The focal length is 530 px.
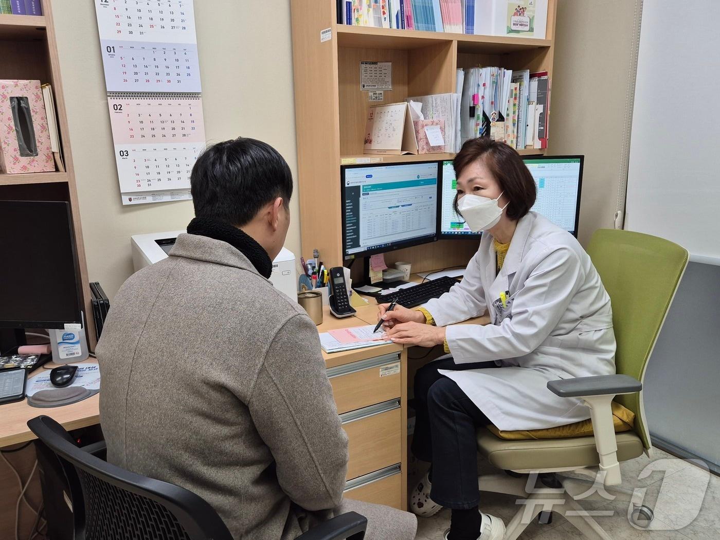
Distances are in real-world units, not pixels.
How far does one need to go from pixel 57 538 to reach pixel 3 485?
1.49 feet

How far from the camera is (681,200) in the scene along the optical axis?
87.6 inches

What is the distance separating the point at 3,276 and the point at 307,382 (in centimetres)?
114

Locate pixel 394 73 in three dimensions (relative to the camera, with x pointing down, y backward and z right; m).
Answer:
(-0.88, -2.40, 0.15)

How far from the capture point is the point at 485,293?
6.47ft

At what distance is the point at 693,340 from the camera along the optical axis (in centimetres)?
231

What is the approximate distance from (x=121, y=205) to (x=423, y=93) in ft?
4.42

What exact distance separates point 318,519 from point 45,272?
41.9 inches

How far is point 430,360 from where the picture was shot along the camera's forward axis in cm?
263

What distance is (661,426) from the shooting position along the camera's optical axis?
8.08 ft

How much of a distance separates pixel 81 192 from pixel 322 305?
94 centimetres

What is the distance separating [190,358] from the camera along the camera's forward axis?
0.86 m

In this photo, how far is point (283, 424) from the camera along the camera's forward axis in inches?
35.5

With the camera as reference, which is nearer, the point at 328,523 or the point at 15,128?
the point at 328,523

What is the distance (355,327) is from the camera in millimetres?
1842

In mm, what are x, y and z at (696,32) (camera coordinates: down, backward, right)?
(-932, -2094, 1316)

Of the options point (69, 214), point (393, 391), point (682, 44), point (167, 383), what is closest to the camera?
point (167, 383)

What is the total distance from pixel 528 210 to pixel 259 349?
124 cm

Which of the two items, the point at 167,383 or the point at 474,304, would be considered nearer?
the point at 167,383

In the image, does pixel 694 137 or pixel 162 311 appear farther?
pixel 694 137

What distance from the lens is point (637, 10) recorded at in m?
2.28

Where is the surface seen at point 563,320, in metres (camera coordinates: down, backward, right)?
(0.16, -1.67, 0.63)

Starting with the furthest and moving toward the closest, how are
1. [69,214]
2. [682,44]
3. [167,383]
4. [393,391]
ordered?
[682,44], [393,391], [69,214], [167,383]
